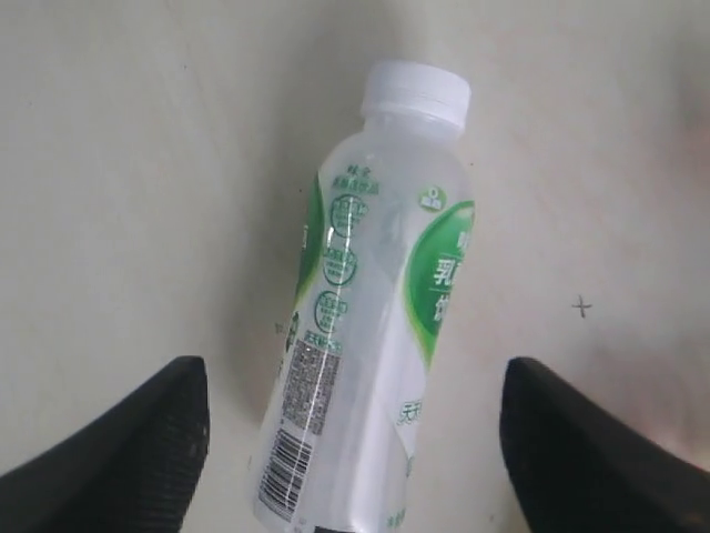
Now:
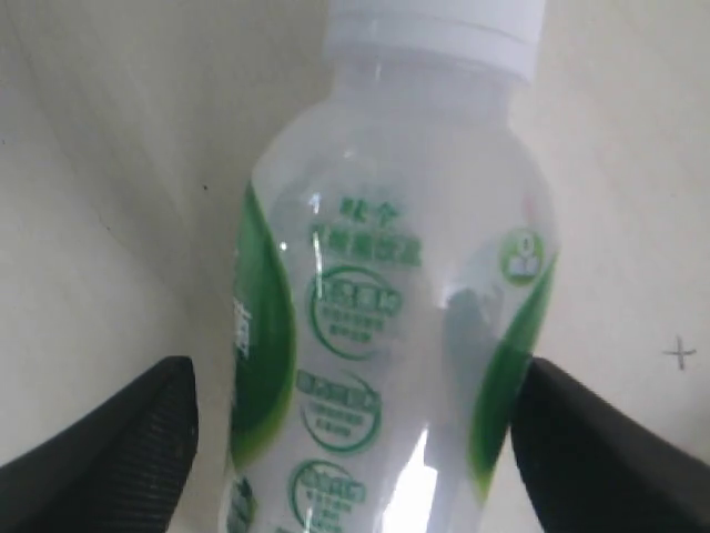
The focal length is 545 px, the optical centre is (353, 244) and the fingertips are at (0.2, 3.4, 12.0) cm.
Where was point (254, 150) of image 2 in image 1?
[321, 157]
